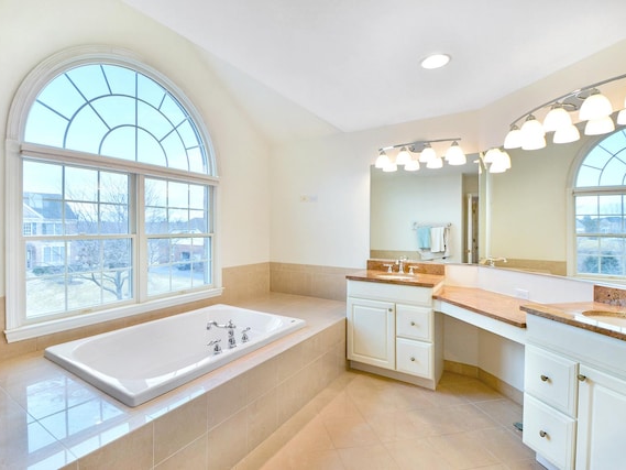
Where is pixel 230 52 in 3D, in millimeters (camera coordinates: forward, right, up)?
(2032, -543, 1194)

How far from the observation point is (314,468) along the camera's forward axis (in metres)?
1.76

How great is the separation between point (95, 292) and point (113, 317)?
0.24 m

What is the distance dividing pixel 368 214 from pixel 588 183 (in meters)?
1.76

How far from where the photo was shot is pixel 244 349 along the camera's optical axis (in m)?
2.00

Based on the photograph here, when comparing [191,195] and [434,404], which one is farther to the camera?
[191,195]

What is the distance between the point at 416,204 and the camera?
315 centimetres

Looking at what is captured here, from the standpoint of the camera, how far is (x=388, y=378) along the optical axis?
2.84m

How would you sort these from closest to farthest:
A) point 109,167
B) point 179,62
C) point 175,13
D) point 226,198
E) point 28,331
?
point 175,13 < point 28,331 < point 109,167 < point 179,62 < point 226,198

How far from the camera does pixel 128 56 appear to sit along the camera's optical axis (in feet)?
8.10

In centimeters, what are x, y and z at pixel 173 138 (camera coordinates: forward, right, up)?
(292, -133, 92)

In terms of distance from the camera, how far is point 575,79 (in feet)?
7.00

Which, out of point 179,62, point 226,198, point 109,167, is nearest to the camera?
point 109,167

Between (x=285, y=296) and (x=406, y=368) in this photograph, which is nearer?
(x=406, y=368)

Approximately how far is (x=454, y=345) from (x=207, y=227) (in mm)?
2722

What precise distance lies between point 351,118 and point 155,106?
184cm

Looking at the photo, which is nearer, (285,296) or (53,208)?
(53,208)

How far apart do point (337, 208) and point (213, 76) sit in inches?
75.0

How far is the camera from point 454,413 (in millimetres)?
2354

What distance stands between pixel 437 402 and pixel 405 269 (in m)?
1.19

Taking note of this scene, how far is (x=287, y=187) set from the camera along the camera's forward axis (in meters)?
3.90

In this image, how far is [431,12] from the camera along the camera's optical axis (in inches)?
64.8

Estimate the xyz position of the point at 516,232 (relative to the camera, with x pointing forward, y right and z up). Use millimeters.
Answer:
(2518, 1582, 17)
